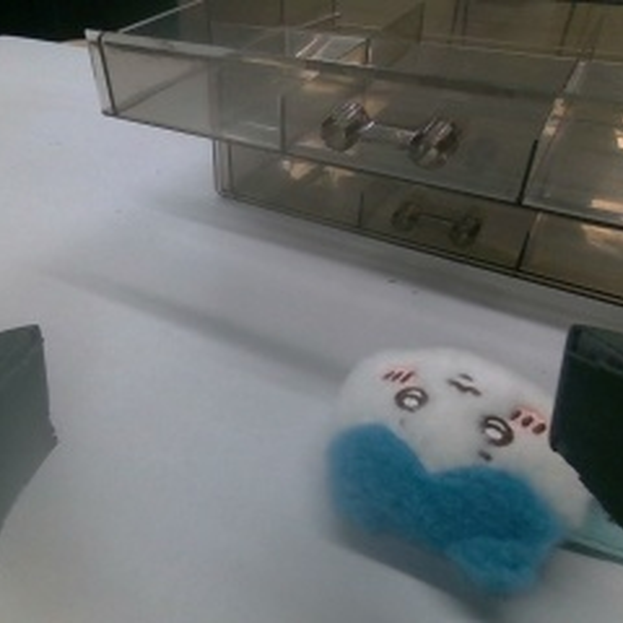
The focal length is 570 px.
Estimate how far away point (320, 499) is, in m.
0.156
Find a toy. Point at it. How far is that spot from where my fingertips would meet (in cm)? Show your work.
Where the fingertips would meet: at (292, 343), depth ≈ 11.2 cm
Toy: at (452, 455), depth ≈ 13.3 cm
Ahead = object depth - fingertip depth = 13.3 - 11.2 = 2.1 cm
Right of the fingertips ≈ 3.9 cm
Down from the fingertips ≈ 2.8 cm
Total distance = √(ahead² + right² + down²) = √(2.1² + 3.9² + 2.8²) = 5.2 cm
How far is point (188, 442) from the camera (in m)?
0.173
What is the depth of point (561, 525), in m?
0.126
